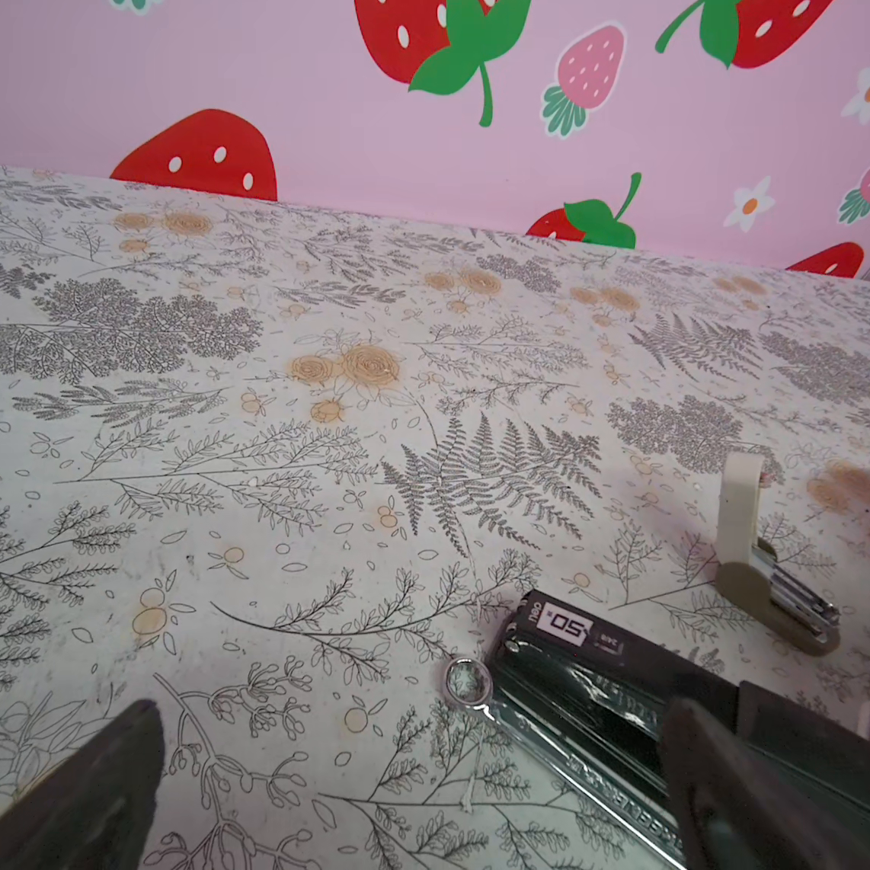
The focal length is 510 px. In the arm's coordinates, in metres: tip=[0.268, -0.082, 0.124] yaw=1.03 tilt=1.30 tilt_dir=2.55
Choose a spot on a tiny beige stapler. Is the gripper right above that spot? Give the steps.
Tiny beige stapler: at (767, 574)
Going straight down, the gripper lands at: (348, 868)
Gap right in the picture ~ 0.208 m
Gap up in the picture ~ 0.116 m
Picture right, in the arm's axes = (cos(yaw), sin(yaw)) = (cos(1.03), sin(1.03)) = (0.515, 0.857)
Picture up, in the arm's axes = (-sin(yaw), cos(yaw)) = (-0.857, 0.515)
Move = gap right * picture right + gap up * picture up = 0.208 * (0.515, 0.857) + 0.116 * (-0.857, 0.515) = (0.008, 0.238) m
Goal = tip + move = (0.268, -0.082) + (0.008, 0.238) = (0.276, 0.156) m
Distance to move = sqrt(0.008**2 + 0.238**2) = 0.238 m
Lined up (within 0.02 m)? 0.238 >= 0.02, so no
